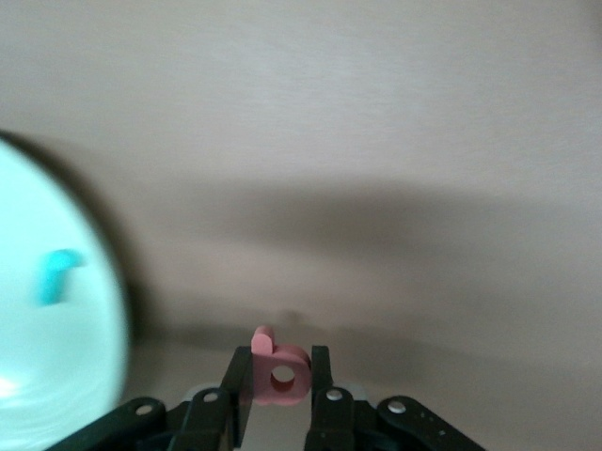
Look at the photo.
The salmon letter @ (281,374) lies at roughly 6.5 inches from the camera.
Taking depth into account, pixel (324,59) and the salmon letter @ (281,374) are 5.7 inches apart.
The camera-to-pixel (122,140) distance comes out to 7.1 inches.
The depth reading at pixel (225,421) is 4.1 inches.
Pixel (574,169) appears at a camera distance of 6.5 inches.
